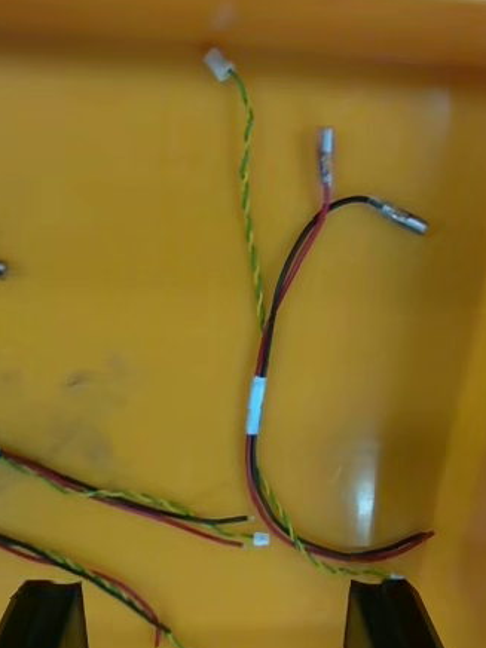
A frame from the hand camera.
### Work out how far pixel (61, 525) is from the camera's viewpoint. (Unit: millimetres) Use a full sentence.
From the viewpoint of this photo, pixel (61, 525) is 219 millimetres away.

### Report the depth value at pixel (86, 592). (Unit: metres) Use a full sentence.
The distance between the lens and pixel (86, 592) is 0.231 metres.

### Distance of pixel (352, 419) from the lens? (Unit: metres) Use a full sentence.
In this image, the depth of pixel (352, 419) is roughly 0.217 metres.

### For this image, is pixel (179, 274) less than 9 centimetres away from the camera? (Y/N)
N

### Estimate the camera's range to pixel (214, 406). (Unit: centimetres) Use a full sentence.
Relative to the camera, pixel (214, 406) sits at a depth of 20.9 centimetres.

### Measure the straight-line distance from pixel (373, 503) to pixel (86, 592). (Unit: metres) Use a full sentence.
The direct distance between pixel (373, 503) and pixel (86, 592) works out to 0.119 metres.

